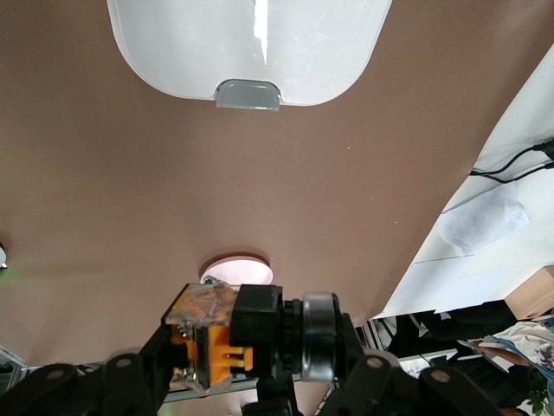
What distance is the orange switch at [213, 342] from the camera at in inches? A rough figure will do.
Answer:
Approx. 5 inches
Say the depth of pixel [440, 399]. In inches, please. A rough figure will do.
Answer:
Approx. 4 inches
Compute the depth difference, pixel [527, 107] minus pixel [222, 14]. In inches, please. A rough figure will do.
Answer:
Approx. 13 inches
Let me know the depth of pixel [394, 112]. In inches, please. A rough figure will do.
Answer:
Approx. 22 inches
what is distance between pixel [527, 107] and pixel [429, 354]
In inches, please. A rough figure will do.
Answer:
Approx. 70 inches
What's the z-distance of pixel [429, 354] from the camera in inches? A rough figure will do.
Answer:
Approx. 79 inches
Guess how far pixel [263, 14] is from the lens. In inches, please. A rough figure will do.
Answer:
Approx. 11 inches
Could you estimate how far pixel [443, 178] is from the camera in inches? A rough figure will do.
Answer:
Approx. 28 inches
